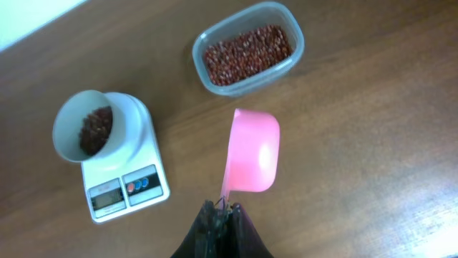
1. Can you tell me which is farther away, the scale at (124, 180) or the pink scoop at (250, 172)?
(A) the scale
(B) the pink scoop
A
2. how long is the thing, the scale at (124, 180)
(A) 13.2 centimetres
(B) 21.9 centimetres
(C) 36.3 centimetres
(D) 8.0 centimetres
B
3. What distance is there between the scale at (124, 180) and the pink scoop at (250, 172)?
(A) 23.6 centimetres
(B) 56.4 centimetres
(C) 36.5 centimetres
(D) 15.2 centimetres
C
